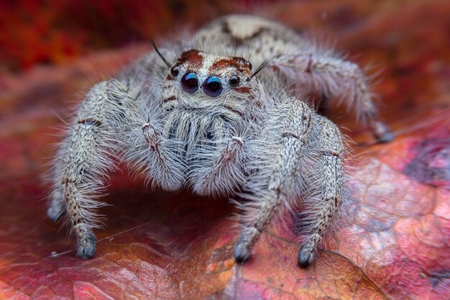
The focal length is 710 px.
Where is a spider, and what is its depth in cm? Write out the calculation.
Pixel: (220, 130)
Endpoints: (56, 156), (372, 107)
Size in pixels = √((372 − 56)² + (156 − 107)²) = 320 px
Actual size ≈ 1.8 cm
Depth = focal length × actual size / size in pixels = 710 × 1.8 / 320 = 4.0 cm
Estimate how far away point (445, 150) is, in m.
0.04
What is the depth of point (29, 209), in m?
0.04
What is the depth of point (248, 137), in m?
0.04
